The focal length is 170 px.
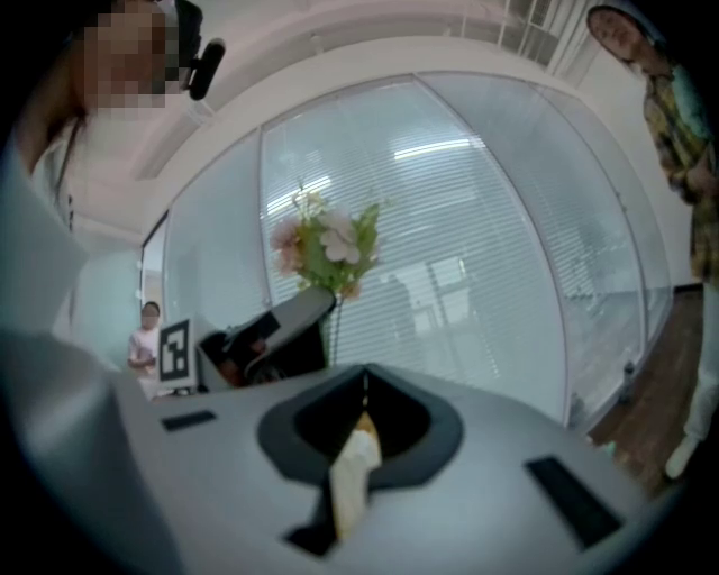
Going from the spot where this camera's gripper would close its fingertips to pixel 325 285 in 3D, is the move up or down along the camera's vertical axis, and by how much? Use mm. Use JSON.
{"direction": "up", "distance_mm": 52}

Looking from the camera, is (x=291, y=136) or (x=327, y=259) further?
(x=291, y=136)

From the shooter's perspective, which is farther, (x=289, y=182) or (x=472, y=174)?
(x=289, y=182)

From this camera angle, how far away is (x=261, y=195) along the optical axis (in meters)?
0.689

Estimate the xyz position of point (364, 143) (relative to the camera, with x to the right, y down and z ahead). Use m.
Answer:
(0.005, -0.631, 0.628)

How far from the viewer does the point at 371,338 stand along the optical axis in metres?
0.541

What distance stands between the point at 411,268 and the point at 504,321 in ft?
1.209

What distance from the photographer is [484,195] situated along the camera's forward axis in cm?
51.1

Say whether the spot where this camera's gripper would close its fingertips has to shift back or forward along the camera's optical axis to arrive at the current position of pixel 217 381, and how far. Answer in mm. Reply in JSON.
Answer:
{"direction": "back", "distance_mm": 19}

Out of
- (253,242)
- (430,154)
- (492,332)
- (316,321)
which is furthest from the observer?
(253,242)

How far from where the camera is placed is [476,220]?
51.2cm

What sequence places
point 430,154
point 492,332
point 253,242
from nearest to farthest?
point 492,332
point 430,154
point 253,242

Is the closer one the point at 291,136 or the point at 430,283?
the point at 430,283

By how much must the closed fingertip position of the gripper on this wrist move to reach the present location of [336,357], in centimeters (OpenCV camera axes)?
(-8.6, 20.1, 44.6)

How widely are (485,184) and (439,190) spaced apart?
196mm

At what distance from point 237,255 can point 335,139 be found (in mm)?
713

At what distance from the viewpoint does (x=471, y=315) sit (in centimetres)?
49.0

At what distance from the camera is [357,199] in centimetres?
60.0

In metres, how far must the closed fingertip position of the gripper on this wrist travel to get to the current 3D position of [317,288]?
0.076

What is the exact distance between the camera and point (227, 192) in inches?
29.29

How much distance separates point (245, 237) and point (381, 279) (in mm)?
644

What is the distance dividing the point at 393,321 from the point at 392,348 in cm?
8.9

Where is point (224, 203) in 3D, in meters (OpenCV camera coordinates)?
(-0.778, -0.451, 0.736)

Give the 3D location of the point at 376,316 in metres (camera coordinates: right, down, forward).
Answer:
(0.044, 0.104, 0.546)

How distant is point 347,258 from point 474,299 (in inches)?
20.20

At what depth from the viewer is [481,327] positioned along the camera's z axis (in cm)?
47.9

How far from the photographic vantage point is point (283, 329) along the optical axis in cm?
12.8
